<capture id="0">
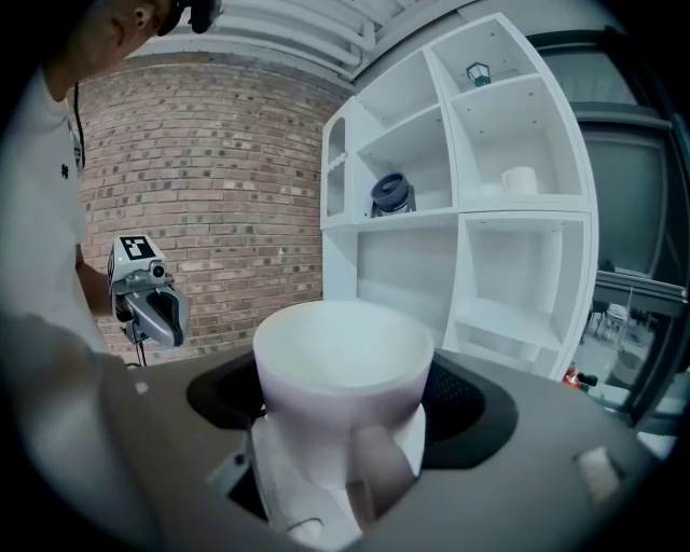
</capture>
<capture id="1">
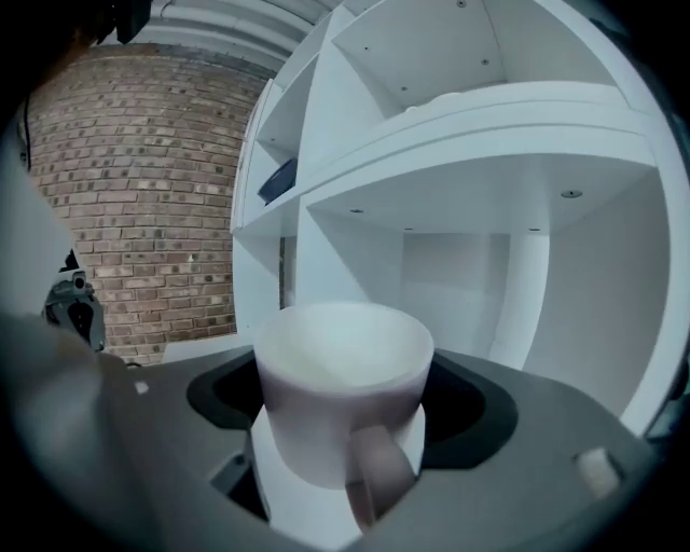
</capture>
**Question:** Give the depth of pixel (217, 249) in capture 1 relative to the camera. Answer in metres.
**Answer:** Estimated at 0.732m.

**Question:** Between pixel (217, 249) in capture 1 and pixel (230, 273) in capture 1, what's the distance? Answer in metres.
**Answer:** Straight line: 0.147m.

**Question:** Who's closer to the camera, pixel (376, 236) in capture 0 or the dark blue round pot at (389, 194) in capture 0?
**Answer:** The dark blue round pot at (389, 194) in capture 0 is in front.

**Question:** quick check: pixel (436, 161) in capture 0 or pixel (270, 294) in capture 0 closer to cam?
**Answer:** Pixel (436, 161) in capture 0, I think.

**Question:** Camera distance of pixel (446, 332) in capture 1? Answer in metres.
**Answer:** 0.349m.

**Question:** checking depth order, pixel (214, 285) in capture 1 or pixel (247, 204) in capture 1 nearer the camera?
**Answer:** Pixel (247, 204) in capture 1 is closer to the camera.

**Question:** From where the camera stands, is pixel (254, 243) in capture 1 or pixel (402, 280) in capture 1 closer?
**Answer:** Pixel (402, 280) in capture 1 is closer.

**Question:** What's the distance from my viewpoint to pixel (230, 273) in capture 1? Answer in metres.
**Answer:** It's about 0.794m away.

